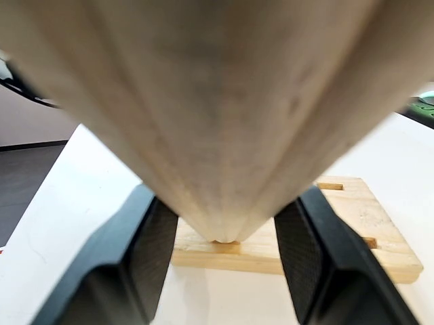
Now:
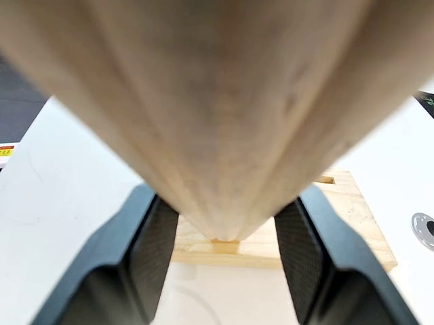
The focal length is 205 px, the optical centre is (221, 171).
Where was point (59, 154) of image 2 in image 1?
[60, 232]
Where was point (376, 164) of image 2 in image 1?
[364, 176]
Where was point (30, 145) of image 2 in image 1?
[27, 230]
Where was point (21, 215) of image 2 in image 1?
[24, 308]
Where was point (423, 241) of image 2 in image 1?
out of view
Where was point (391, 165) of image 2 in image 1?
[377, 174]
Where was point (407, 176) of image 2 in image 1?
[394, 180]
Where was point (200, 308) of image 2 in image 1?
out of view
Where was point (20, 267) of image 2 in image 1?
out of view
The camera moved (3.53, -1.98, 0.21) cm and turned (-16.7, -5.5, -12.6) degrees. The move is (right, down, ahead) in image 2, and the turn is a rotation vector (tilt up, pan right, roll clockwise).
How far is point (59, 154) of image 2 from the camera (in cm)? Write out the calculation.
In image 1: (60, 232)
Lens distortion: small
With the camera's turn undone = (60, 232) rotated by (16.7, 5.5, 12.6) degrees = (90, 138)
Parallax in x = 90 - 59 = 31 px
Pixels from centre = 90 - 221 = -131 px
Depth = (focal length * move right - pixels from centre * move ahead) / parallax = (205 * 3.53 - (-131) * 0.21) / 31 = (723.65 - (-27.51)) / 31 = 751.16 / 31 = 24.2 cm
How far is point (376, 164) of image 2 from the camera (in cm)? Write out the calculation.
In image 1: (364, 176)
Lens distortion: small
With the camera's turn undone = (364, 176) rotated by (16.7, 5.5, 12.6) degrees = (399, 150)
Parallax in x = 399 - 376 = 23 px
Pixels from centre = 399 - 221 = 178 px
Depth = (focal length * move right - pixels from centre * move ahead) / parallax = (205 * 3.53 - 178 * 0.21) / 23 = (723.65 - 37.38) / 23 = 686.27 / 23 = 29.8 cm
